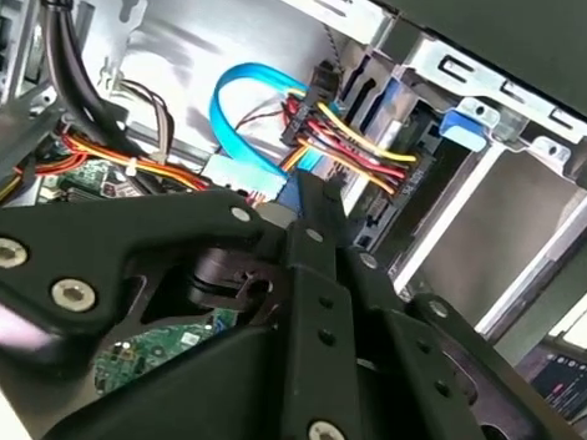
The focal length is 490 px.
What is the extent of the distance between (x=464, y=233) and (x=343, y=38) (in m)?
0.144

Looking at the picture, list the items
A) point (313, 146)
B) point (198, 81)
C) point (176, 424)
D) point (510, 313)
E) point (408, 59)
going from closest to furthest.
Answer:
point (176, 424) → point (408, 59) → point (313, 146) → point (510, 313) → point (198, 81)

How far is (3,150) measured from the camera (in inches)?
9.20

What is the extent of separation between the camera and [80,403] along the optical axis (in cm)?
6.7

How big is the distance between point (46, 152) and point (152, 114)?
0.072 metres

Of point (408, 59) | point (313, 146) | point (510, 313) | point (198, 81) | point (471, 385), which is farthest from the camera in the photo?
point (198, 81)

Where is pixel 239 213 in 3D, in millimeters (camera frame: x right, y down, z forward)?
(-13, -1, 115)

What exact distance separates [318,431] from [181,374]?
22 mm

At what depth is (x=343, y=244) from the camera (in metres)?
0.132

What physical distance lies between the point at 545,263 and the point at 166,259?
6.77 inches

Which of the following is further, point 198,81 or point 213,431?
point 198,81

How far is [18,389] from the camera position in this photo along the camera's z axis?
64mm

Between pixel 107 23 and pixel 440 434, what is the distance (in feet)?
0.817

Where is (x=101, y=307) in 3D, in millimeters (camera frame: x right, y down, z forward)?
(-28, 13, 70)

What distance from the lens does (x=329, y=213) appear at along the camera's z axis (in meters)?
0.144

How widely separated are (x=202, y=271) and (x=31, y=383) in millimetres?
46

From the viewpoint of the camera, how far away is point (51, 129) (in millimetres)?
289

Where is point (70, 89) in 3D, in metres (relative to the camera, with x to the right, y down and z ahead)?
(-0.094, -0.055, 0.204)

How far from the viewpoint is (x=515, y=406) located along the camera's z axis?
0.098 metres

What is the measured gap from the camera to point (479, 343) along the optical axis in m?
0.114

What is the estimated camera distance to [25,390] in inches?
2.53

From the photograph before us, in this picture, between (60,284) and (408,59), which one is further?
(408,59)

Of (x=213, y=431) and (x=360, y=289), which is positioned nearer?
(x=213, y=431)
